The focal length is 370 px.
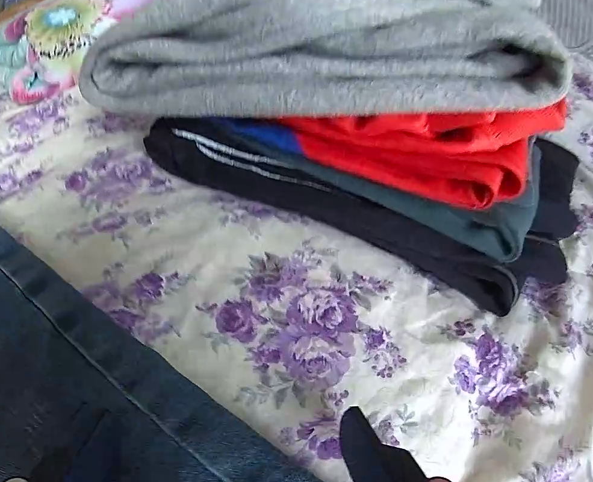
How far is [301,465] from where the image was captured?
0.110 meters

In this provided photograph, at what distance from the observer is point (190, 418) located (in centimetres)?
11.2

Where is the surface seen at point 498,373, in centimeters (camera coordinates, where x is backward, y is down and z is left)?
(-14.6, 5.5, -9.7)

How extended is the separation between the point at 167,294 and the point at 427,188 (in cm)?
12.6

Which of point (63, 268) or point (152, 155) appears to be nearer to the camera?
point (63, 268)

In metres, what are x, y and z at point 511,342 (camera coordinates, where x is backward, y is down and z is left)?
(-0.159, 0.043, -0.110)

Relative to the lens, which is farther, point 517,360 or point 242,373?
point 517,360

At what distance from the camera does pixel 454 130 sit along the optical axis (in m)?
0.151

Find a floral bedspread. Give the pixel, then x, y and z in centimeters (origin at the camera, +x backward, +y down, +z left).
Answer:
[498,388], at (-14.1, 6.0, -9.5)

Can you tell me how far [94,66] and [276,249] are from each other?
0.145 metres

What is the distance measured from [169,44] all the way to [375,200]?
12.7 cm

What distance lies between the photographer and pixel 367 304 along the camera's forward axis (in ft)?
0.529

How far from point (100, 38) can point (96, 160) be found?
0.337ft

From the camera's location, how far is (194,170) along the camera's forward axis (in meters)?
0.216

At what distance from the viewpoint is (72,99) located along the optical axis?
295 millimetres

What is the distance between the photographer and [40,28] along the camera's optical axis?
25.7cm

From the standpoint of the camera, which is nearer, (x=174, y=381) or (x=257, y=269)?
(x=174, y=381)

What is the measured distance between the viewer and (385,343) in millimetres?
149
